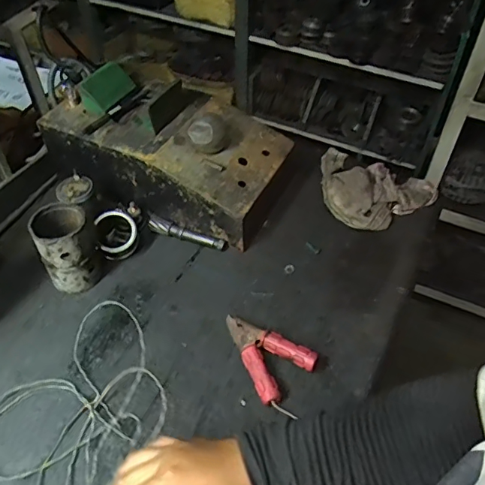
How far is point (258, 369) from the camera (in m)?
0.55
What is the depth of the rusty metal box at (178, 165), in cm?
73.4
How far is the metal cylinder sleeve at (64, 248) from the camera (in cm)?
63.1
